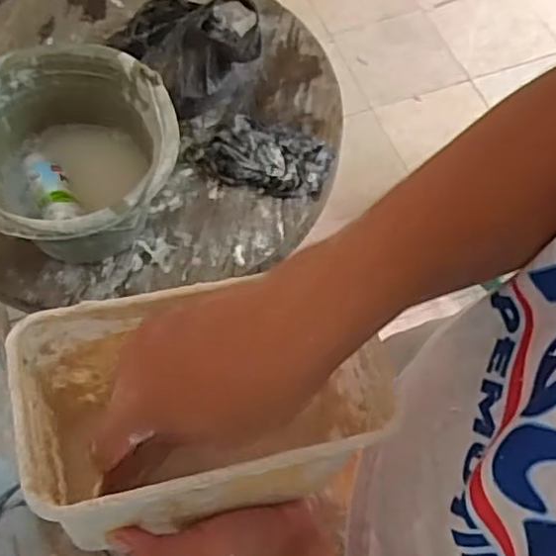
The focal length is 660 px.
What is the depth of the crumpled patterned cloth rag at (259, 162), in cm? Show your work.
Opposite edges: (186, 146), (324, 186)
Physical size ≈ 18.5 cm
Apparent size = √((324 − 186)² + (186 − 146)²) = 144 px
Distance = focal length × physical size / apparent size = 660 × 18.5 / 144 = 84.8 cm
